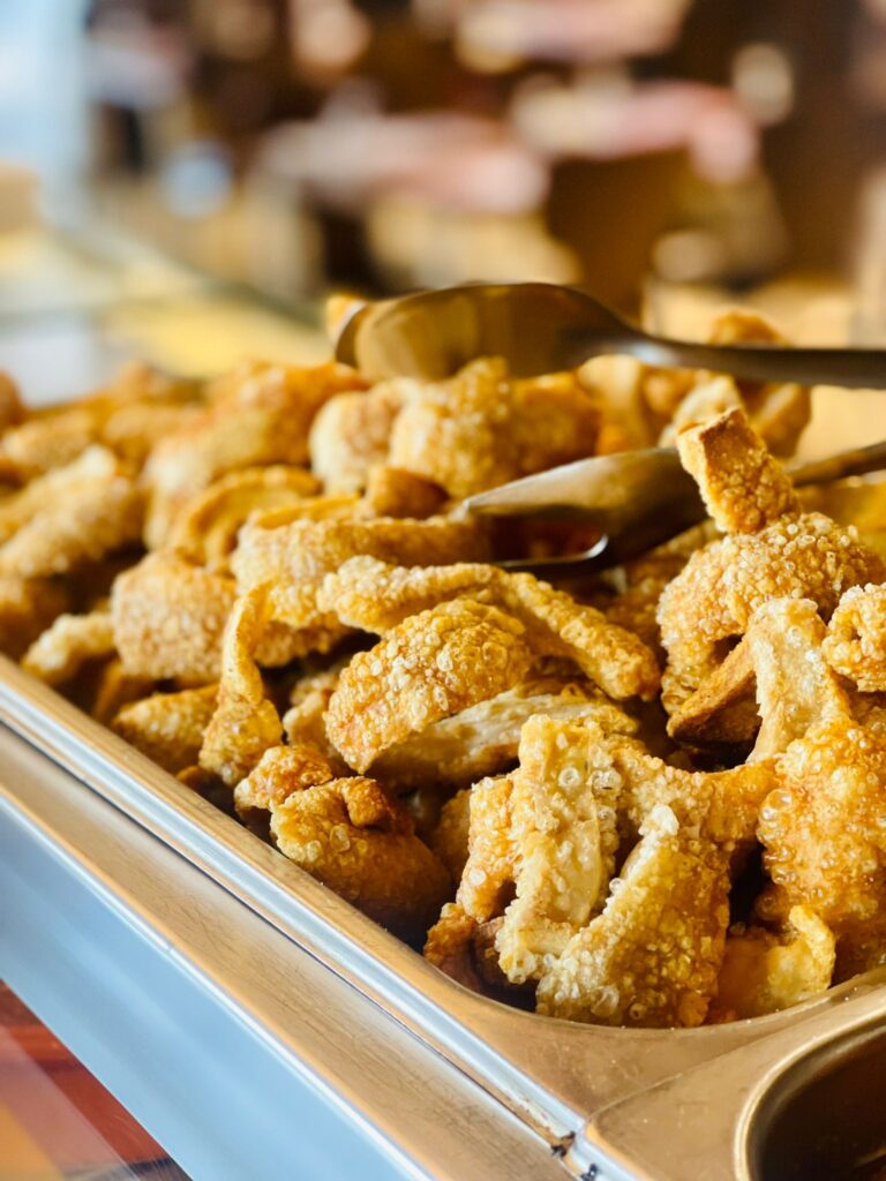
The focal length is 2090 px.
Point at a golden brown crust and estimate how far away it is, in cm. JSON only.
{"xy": [493, 428], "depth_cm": 56.1}
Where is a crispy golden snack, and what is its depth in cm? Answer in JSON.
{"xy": [509, 593], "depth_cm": 48.5}
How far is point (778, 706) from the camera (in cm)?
43.8
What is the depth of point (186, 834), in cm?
45.1
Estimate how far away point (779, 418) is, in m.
0.583
